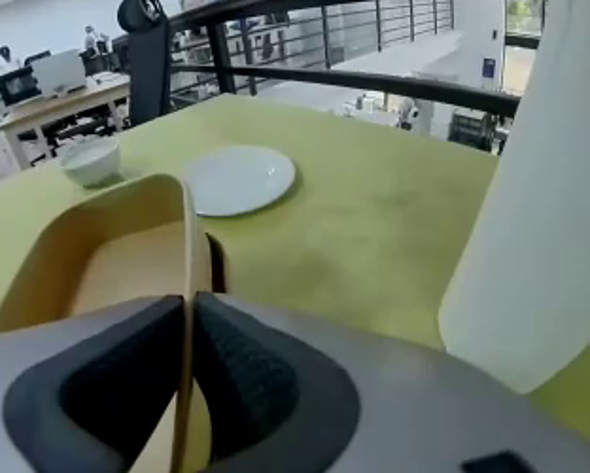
(1) How far is pixel x=52, y=148 from where the picture was taken?
Solution: Its depth is about 177.4 cm.
(2) distance from camera to pixel x=82, y=286?
Solution: Its depth is about 15.0 cm.
(3) I want the one farther from the camera, pixel x=159, y=156 or pixel x=8, y=262.
Solution: Pixel x=159, y=156 is more distant.
